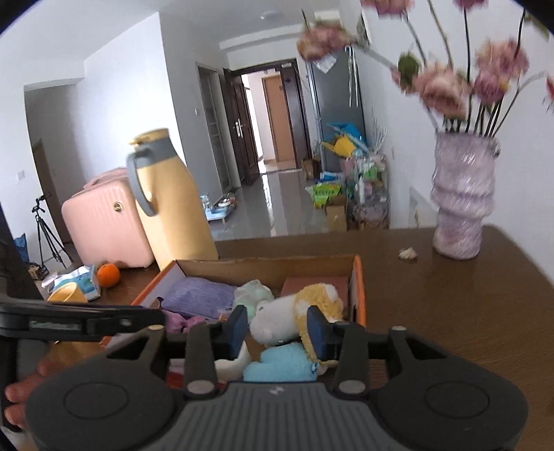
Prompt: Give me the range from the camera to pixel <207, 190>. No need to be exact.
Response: about 3.19 meters

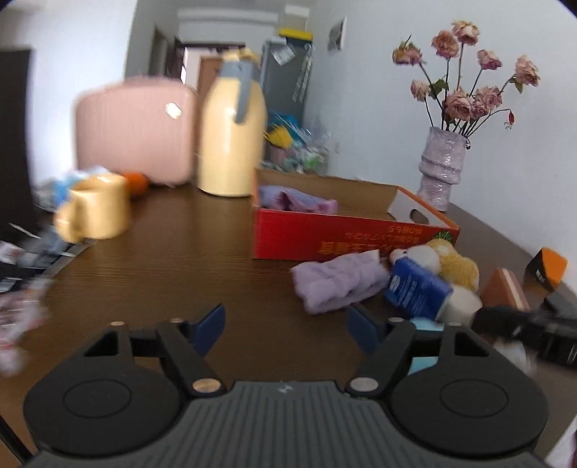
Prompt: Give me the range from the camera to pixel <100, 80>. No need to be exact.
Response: about 1.85 meters

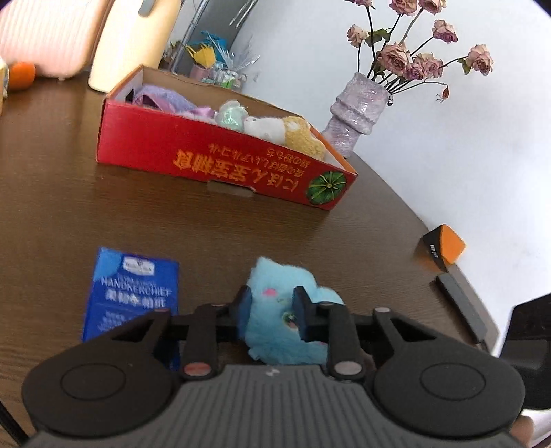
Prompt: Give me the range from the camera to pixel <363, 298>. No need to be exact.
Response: about 0.27 meters

